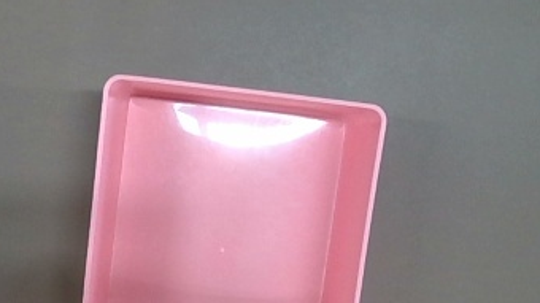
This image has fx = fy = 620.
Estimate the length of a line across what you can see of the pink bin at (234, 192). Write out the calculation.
Actual size ≈ 24.2 cm
Opposite edges: (88, 253), (359, 285)
Size in pixels = √((359 - 88)² + (285 - 253)²) = 273 px
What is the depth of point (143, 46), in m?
0.612
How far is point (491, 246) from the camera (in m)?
0.623
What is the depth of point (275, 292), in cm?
63.2
